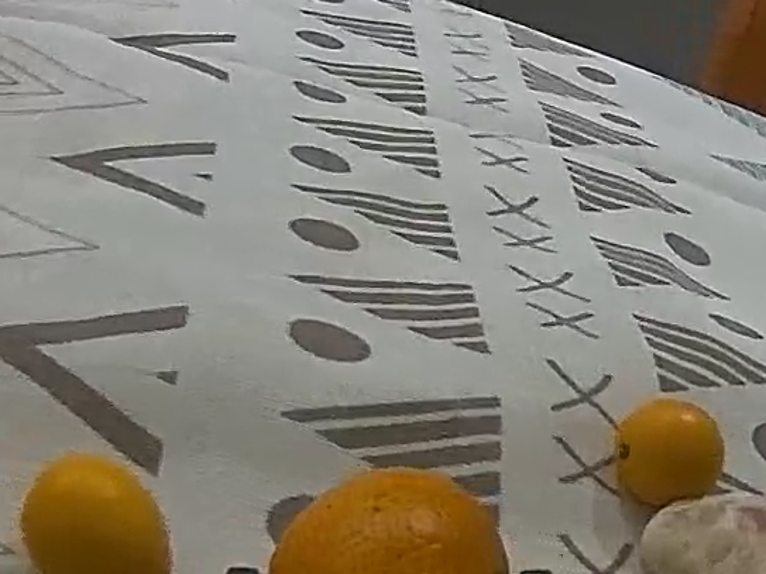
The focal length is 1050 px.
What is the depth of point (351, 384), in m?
0.225
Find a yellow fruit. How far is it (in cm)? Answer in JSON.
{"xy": [96, 550], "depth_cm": 16.2}
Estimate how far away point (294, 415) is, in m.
0.215
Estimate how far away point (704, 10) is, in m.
1.638
